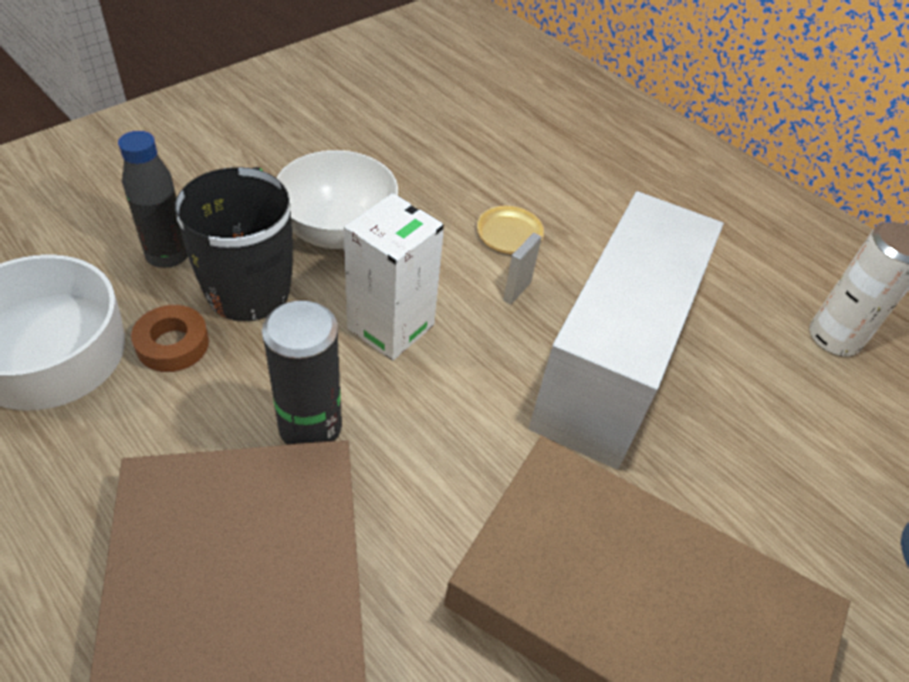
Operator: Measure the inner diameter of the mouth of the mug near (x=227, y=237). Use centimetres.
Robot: 9
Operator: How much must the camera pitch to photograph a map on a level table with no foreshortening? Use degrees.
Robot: 40
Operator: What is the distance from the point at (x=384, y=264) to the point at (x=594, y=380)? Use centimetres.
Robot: 19
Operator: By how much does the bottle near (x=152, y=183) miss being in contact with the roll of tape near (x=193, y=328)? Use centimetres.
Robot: 7
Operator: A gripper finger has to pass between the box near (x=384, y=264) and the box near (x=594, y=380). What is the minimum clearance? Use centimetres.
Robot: 13
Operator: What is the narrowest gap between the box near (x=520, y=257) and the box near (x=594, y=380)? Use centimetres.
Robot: 7
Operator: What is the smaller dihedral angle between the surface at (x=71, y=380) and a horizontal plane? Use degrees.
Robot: 86
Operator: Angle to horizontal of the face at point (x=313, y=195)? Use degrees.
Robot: 42
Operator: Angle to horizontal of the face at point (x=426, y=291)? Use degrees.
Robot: 90
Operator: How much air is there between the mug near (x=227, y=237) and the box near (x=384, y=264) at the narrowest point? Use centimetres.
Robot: 6
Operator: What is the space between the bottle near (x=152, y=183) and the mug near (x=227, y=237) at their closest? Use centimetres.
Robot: 3
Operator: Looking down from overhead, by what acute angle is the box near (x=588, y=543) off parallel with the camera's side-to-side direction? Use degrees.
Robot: 31
